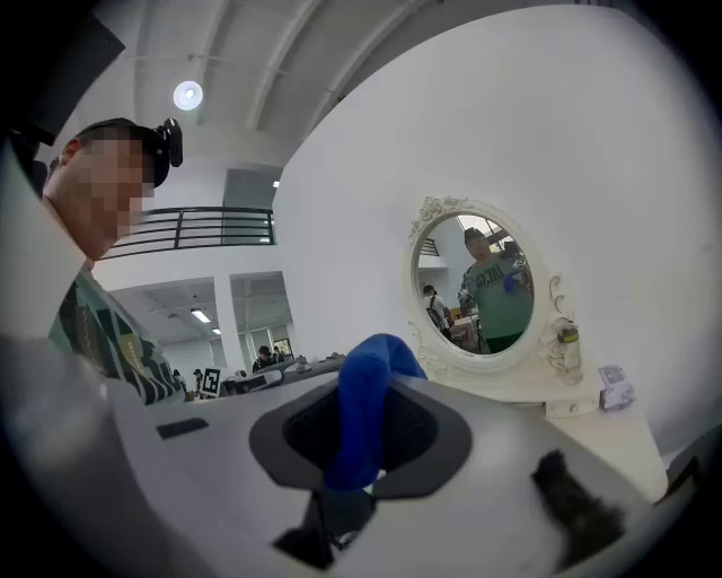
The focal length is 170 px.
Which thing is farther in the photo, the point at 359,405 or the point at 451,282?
the point at 451,282

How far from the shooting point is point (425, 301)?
0.770 meters

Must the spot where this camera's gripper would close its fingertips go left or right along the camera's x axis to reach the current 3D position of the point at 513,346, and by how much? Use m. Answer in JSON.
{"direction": "right", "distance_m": 0.549}

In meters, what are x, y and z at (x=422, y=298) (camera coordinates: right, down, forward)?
(0.281, 0.056, 0.782)

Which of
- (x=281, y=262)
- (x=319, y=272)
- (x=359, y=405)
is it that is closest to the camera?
(x=359, y=405)

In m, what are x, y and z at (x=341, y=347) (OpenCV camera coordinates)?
(-0.184, 0.505, 1.369)

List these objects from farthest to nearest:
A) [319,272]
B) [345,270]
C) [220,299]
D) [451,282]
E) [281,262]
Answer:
[281,262] → [220,299] → [319,272] → [345,270] → [451,282]

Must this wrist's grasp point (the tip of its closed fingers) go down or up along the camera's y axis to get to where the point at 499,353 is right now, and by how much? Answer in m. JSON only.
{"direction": "down", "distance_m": 0.201}

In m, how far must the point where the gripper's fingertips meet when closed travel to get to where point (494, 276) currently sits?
0.667

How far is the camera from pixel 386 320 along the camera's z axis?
0.960 m

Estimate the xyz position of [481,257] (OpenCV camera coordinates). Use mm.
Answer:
(455, -111, 577)

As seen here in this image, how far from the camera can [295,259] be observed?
1.997 m

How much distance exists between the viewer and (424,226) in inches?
26.83

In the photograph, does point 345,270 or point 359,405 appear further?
point 345,270

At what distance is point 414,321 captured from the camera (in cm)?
77.3

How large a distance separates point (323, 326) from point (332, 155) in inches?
61.34

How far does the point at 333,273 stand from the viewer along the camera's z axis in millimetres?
1341

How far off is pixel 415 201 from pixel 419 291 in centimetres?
43.3

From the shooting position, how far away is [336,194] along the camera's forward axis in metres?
1.222

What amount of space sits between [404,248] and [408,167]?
41.9 cm

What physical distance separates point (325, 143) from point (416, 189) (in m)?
1.230

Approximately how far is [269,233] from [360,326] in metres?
2.729

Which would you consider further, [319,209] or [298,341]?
[298,341]

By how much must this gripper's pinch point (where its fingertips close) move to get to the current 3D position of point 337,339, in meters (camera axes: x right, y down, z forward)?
(-0.209, 0.392, 1.292)

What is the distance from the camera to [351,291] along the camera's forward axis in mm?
1184

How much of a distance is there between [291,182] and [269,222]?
1.218 m

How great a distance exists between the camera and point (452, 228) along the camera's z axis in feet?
2.126
